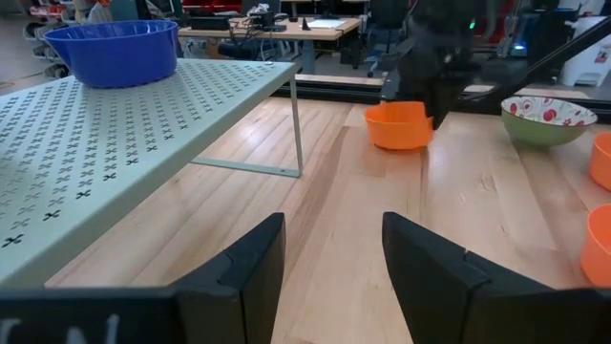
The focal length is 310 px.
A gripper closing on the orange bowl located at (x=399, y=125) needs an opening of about 9 cm.
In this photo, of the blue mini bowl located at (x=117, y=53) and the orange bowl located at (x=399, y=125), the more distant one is the orange bowl.
